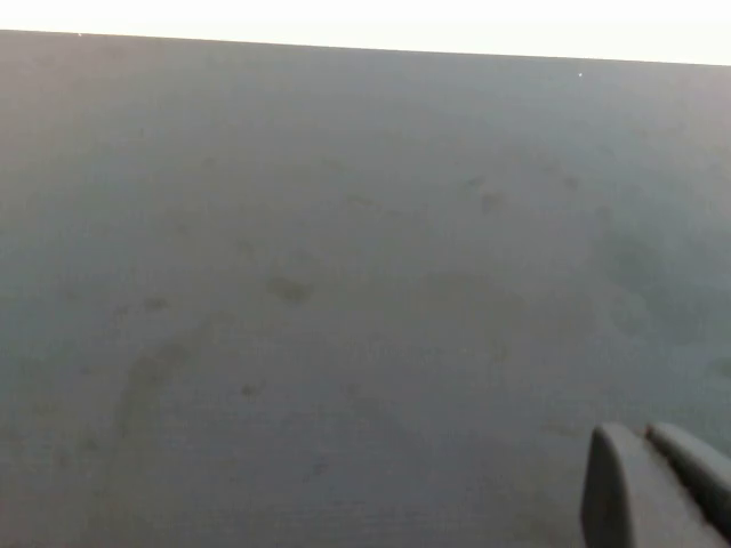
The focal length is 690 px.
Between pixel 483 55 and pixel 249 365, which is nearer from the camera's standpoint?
pixel 249 365

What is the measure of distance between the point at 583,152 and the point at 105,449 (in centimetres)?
35.1

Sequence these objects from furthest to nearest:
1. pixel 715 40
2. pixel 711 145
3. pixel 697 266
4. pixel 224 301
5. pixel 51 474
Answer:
pixel 715 40 → pixel 711 145 → pixel 697 266 → pixel 224 301 → pixel 51 474

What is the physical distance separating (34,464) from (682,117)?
485 mm

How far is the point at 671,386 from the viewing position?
1.055ft

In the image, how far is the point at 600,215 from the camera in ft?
1.350

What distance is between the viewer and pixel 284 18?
0.551 m

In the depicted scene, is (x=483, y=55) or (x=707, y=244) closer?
(x=707, y=244)

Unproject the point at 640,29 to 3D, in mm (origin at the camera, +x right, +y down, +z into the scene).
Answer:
(237, -222, 598)

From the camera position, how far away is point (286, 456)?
0.262 meters

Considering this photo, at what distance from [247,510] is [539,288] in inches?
7.50

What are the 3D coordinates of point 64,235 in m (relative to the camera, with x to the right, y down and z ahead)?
(-0.142, -0.025, 0.331)

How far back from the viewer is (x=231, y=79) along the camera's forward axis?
0.481 m

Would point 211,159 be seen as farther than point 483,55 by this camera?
No

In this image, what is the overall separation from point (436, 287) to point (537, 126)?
0.194 meters

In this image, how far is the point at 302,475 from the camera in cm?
25.8

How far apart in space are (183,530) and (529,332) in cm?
18.1

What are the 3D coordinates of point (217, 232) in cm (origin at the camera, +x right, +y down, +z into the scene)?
(-7.4, -2.9, 35.2)

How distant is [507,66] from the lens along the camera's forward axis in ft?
1.811

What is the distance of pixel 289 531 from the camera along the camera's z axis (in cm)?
24.1

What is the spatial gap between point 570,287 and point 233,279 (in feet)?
0.565

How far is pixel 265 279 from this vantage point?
1.088 feet

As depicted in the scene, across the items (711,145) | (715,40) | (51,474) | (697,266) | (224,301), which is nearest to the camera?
(51,474)
